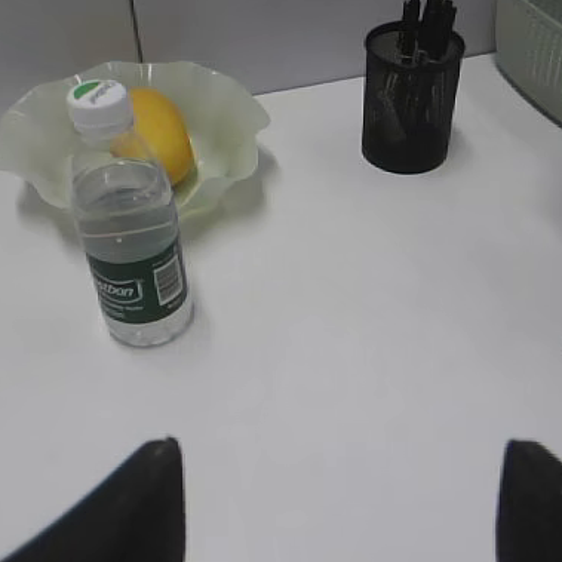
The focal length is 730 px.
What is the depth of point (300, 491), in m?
0.410
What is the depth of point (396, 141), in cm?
61.4
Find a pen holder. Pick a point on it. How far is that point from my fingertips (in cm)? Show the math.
Where the fingertips would meet: pixel (337, 488), depth ≈ 12.0 cm
Pen holder: pixel (407, 97), depth ≈ 58.6 cm
Ahead = object depth − fingertip depth = 58.6 − 12.0 = 46.6 cm
Right of the fingertips ≈ 6.4 cm
Down from the fingertips ≈ -19.2 cm
Total distance = √(ahead² + right² + down²) = √(46.6² + 6.4² + (-19.2)²) = 50.8 cm
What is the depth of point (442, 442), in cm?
43.5
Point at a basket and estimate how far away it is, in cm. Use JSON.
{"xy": [546, 74], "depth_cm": 69.0}
